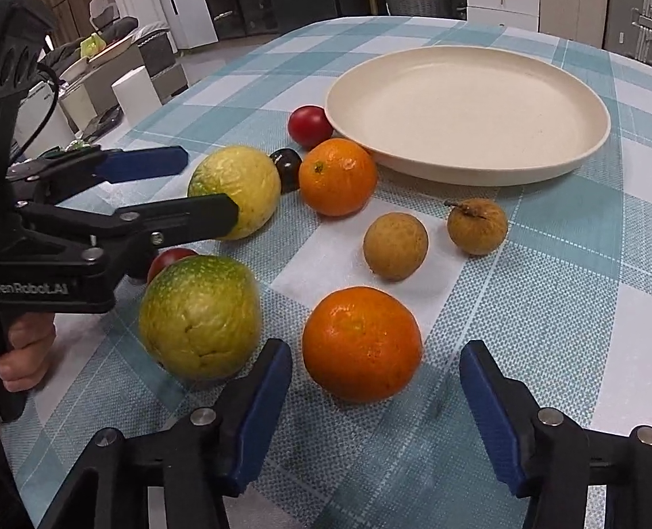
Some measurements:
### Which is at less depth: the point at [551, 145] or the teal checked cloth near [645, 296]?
The teal checked cloth near [645, 296]

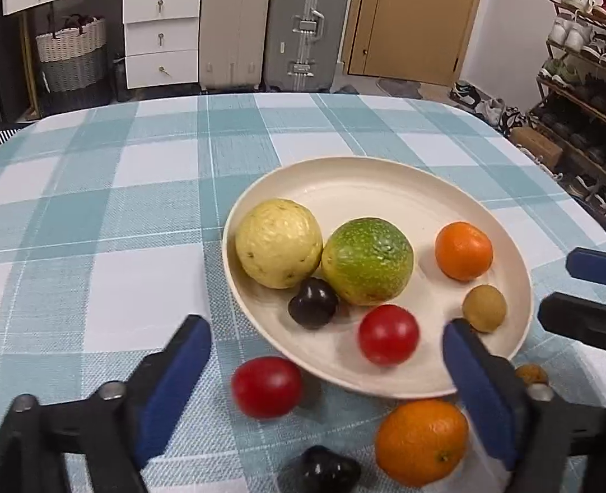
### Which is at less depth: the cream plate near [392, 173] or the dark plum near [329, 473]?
The dark plum

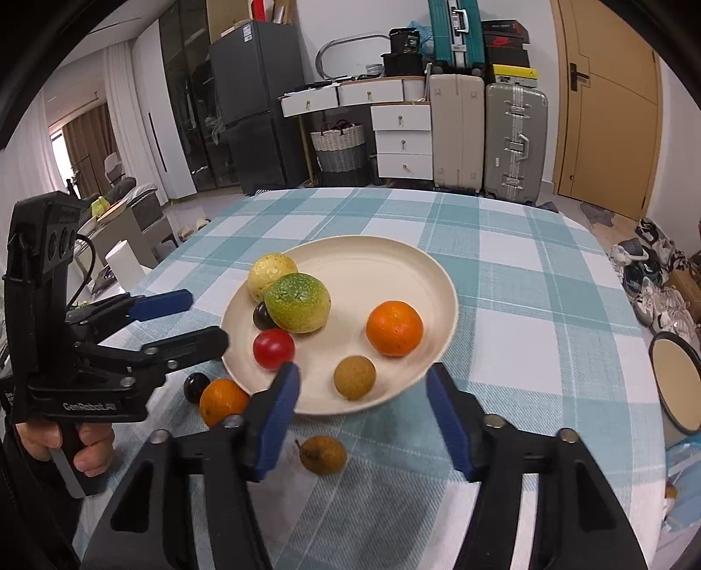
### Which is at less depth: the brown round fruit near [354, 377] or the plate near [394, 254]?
The brown round fruit

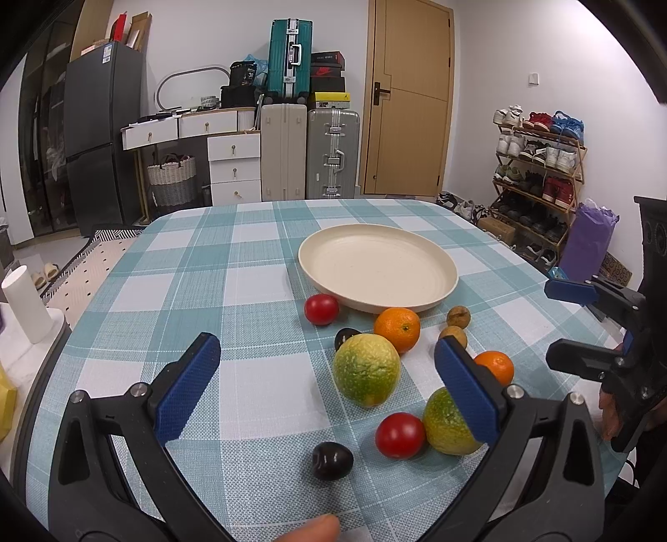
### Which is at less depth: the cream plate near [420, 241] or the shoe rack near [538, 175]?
The cream plate

